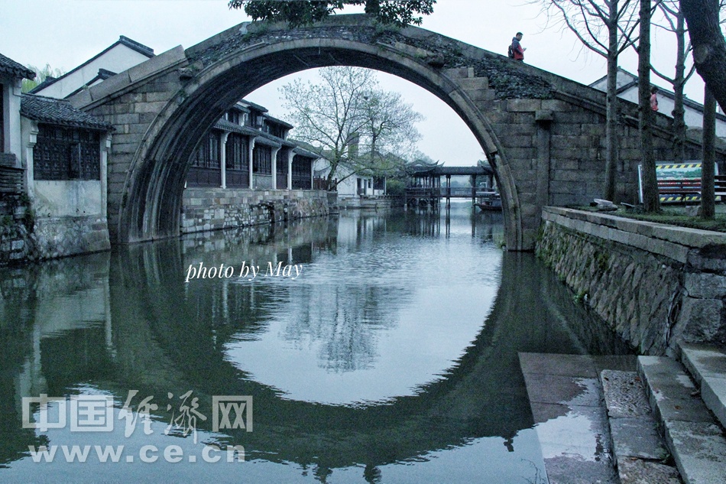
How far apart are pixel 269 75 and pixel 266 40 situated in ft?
9.73

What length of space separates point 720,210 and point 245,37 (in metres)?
13.4

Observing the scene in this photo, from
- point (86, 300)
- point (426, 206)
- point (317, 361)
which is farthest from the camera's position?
point (426, 206)

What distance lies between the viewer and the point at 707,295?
5.41 m

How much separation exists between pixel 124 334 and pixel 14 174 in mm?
8792

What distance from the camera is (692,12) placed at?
20.0ft

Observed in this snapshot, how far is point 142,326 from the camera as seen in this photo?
340 inches

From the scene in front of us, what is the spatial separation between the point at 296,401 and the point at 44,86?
30570 millimetres

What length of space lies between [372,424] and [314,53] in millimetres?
16175

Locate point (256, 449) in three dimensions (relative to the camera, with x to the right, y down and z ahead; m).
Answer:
(-0.75, 1.46, 4.70)

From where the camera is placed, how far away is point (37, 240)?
51.4 feet

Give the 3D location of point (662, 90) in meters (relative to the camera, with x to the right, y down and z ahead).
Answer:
(13.78, -6.97, 30.73)

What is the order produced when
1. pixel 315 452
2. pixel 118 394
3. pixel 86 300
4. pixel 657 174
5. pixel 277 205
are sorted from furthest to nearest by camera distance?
pixel 277 205 → pixel 657 174 → pixel 86 300 → pixel 118 394 → pixel 315 452

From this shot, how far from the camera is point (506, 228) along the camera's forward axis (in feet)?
61.8

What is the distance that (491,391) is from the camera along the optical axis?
5.99 m

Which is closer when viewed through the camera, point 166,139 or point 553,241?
point 553,241

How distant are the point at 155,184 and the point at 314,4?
10638 millimetres

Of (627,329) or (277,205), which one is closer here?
(627,329)

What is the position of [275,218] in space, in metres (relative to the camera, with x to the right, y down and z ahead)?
(-4.51, -1.22, 34.41)

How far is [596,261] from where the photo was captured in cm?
989

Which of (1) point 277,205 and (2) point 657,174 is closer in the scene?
(2) point 657,174

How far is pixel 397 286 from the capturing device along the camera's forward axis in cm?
1213

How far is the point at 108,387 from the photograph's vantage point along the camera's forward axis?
6.03 meters
